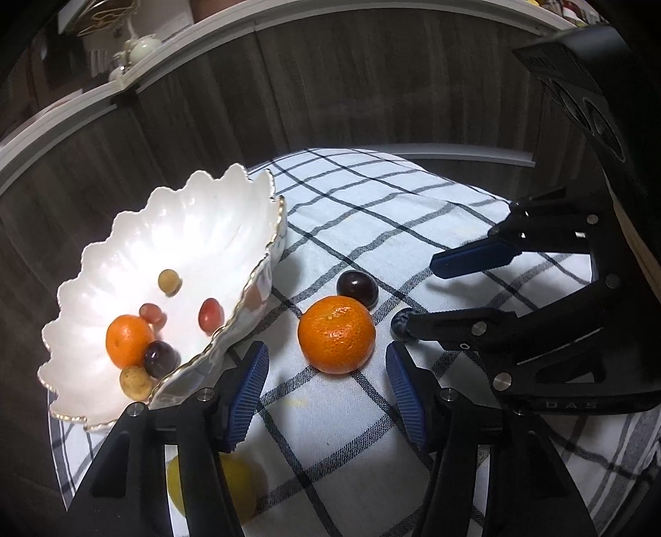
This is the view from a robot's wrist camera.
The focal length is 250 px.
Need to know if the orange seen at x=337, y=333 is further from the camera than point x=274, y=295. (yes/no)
No

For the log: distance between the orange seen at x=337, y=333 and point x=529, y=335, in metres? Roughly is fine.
Approximately 0.09 metres.

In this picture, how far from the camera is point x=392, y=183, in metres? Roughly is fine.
Roughly 0.26 metres.

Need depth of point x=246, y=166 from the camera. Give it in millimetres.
It's 542 millimetres away.

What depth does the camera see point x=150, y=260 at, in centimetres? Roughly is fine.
Maybe 25 centimetres.

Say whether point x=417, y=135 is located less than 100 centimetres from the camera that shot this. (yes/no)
Yes

